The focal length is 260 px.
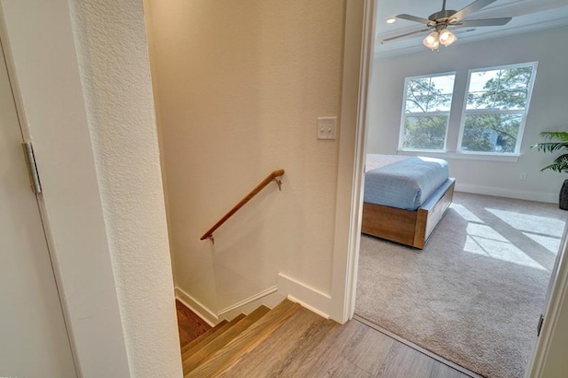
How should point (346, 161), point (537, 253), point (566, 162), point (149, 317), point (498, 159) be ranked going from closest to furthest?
1. point (149, 317)
2. point (346, 161)
3. point (537, 253)
4. point (566, 162)
5. point (498, 159)

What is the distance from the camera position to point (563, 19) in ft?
10.6

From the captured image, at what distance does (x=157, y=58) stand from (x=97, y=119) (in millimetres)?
2211

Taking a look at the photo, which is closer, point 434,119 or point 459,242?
point 459,242

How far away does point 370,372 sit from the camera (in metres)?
1.15

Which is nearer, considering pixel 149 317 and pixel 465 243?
pixel 149 317

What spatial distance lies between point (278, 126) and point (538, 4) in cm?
375

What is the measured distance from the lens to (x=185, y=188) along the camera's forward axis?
2.45 m

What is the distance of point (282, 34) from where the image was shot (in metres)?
1.39

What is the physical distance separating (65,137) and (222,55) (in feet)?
4.80

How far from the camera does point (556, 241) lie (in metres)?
2.50

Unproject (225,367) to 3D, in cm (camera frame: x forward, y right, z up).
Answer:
(117, -27, -81)

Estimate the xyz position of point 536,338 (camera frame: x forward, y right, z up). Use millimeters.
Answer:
(1063, 1070, -634)

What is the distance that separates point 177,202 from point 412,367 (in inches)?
91.8

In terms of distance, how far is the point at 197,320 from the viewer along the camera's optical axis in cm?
276

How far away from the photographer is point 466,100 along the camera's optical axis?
13.7ft

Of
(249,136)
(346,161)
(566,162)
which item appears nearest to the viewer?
(346,161)

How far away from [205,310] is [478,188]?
4603mm

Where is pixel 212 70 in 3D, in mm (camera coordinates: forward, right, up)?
(1830, -511, 844)

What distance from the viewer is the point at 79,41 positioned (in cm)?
49

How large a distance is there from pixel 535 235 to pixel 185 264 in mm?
3749

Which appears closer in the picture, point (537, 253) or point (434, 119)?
point (537, 253)

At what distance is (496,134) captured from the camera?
4051 millimetres
